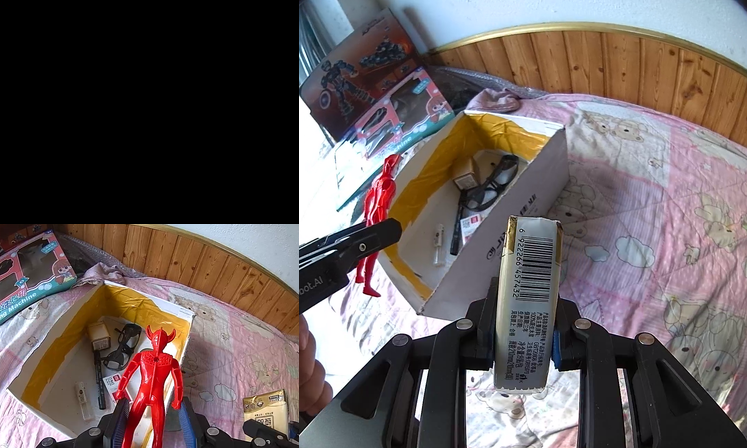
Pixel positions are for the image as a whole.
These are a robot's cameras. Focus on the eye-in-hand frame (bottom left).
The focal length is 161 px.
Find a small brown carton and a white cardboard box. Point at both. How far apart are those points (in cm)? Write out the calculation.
Small brown carton: pixel (99, 337), depth ≈ 33.4 cm
White cardboard box: pixel (53, 344), depth ≈ 25.9 cm
Offset across the image ≈ 7.2 cm
Depth offset = 33.4 − 25.9 = 7.5 cm
Total distance = √(offset across the image² + depth offset²) = √(7.2² + 7.5²) = 10.4 cm
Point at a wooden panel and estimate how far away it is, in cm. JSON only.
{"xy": [206, 260], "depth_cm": 47.3}
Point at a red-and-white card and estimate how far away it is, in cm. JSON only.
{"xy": [110, 384], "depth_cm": 31.7}
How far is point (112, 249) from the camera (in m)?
0.506
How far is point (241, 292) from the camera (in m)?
0.529
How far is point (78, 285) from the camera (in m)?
0.443
